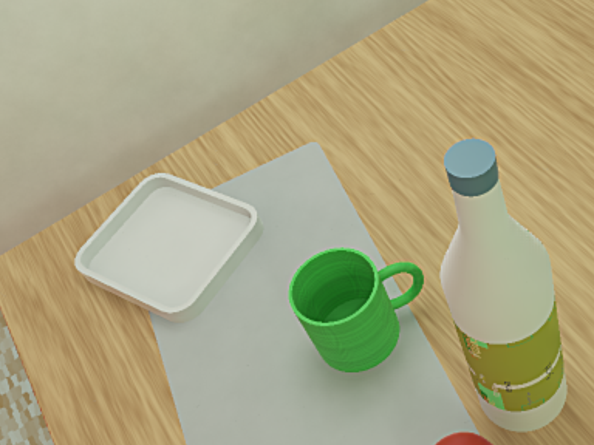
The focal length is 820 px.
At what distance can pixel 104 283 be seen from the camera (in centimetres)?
88.5

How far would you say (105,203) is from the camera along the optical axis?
0.991 metres

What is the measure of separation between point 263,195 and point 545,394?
16.18 inches

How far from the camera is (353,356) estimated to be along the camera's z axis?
724 millimetres

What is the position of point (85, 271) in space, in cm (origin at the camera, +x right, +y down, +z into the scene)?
(-21.5, 5.1, 90.3)

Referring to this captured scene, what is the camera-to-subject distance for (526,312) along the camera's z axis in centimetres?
52.6

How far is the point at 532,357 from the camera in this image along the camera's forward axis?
1.871 feet

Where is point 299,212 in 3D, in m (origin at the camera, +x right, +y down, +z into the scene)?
(0.004, -0.011, 0.888)

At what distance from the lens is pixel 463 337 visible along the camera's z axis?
22.67 inches

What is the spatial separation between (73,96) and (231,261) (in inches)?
12.57

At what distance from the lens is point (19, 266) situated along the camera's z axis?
0.969 m

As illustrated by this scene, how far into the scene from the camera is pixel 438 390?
70.9 cm

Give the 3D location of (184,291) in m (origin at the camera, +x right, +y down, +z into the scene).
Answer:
(-0.111, 0.070, 0.867)

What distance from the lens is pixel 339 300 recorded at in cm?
78.8
